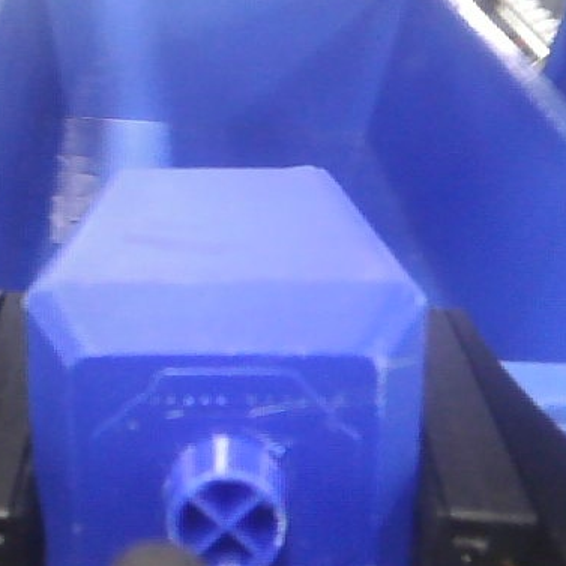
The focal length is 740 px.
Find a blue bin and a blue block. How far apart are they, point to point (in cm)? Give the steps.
Blue bin: at (111, 48), depth ≈ 64.5 cm
Blue block: at (228, 326), depth ≈ 7.8 cm
Difference across the image ≈ 16.1 cm
Depth difference = 64.5 - 7.8 = 56.7 cm
Distance = sqrt(difference across the image^2 + depth difference^2) = sqrt(16.1^2 + 56.7^2) = 58.9 cm
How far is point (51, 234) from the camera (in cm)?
55.1
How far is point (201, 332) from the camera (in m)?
0.077
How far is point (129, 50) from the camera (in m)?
0.647
